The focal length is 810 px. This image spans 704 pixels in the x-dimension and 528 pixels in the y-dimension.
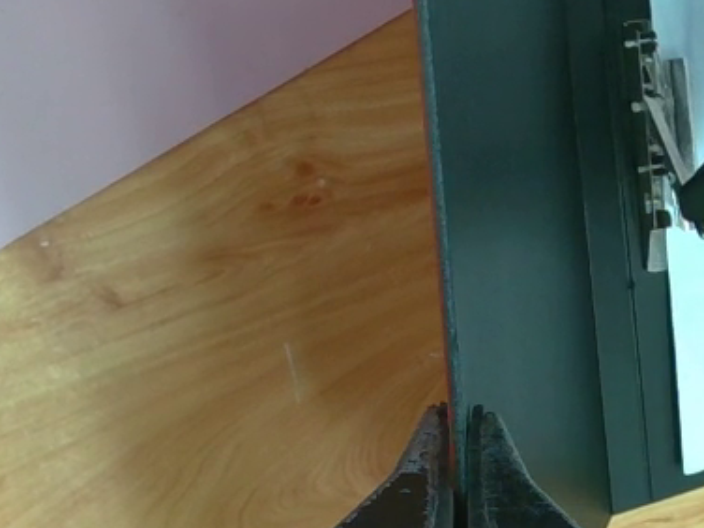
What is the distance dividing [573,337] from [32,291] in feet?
0.641

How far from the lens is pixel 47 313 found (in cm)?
27.8

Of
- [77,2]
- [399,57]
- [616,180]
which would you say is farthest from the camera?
[616,180]

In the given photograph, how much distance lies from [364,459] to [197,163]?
0.123m

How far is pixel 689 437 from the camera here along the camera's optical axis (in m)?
0.334

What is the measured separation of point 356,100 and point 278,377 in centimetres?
10.2

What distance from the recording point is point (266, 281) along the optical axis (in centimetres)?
29.2

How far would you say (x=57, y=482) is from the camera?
284 mm

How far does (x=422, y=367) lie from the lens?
30.8cm

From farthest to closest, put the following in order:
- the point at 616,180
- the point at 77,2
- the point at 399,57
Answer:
the point at 616,180 > the point at 399,57 > the point at 77,2

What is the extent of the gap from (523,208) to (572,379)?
73 mm

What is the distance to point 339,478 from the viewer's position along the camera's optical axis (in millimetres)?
305

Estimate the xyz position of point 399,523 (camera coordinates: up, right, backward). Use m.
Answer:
(-0.029, 0.005, -0.090)

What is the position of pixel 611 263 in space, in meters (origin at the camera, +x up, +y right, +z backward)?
(0.001, 0.106, -0.321)

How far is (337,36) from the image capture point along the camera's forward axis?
289mm

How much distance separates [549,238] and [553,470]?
0.301 feet

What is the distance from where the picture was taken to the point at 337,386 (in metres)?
0.301

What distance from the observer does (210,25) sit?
0.919ft

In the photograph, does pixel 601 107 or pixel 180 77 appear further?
pixel 601 107

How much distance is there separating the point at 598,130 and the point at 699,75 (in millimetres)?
51

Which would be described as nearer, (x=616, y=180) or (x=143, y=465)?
(x=143, y=465)

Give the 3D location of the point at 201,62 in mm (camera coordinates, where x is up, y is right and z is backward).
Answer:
(65, -48, -281)
